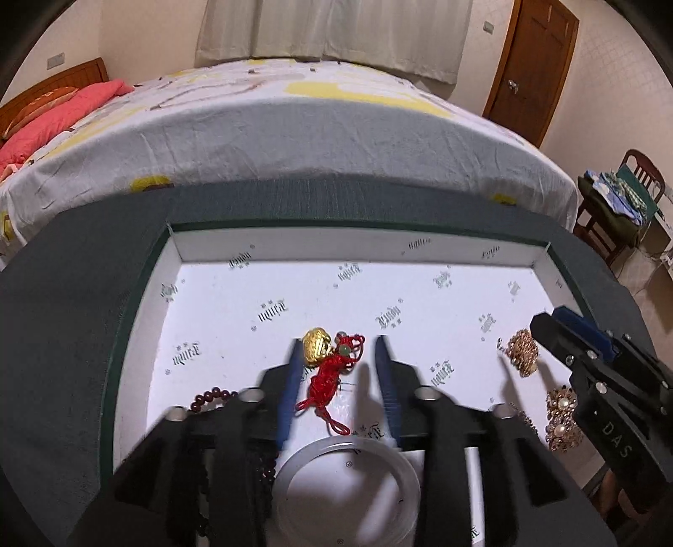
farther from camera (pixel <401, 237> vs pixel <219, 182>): pixel <219, 182>
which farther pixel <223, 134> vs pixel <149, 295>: pixel <223, 134>
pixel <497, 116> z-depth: 144.5 cm
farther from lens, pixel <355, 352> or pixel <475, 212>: pixel <475, 212>
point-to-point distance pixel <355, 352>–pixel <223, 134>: 30.3 cm
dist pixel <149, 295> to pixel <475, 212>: 35.9 cm
